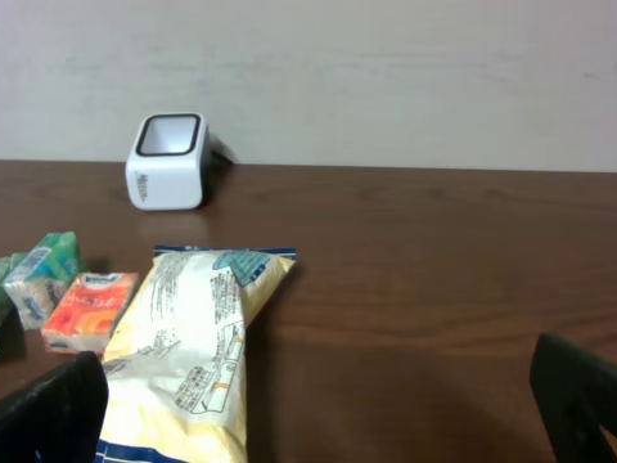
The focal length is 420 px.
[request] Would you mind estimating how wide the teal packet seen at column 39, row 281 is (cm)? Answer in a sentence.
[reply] The true width of the teal packet seen at column 39, row 281 is 4.3 cm.
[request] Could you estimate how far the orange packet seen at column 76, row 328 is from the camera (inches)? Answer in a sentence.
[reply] From the viewpoint of this photo, the orange packet seen at column 76, row 328 is 11.9 in away.
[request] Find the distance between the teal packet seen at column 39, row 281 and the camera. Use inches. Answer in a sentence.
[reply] From the lens, the teal packet seen at column 39, row 281 is about 12.7 in away.
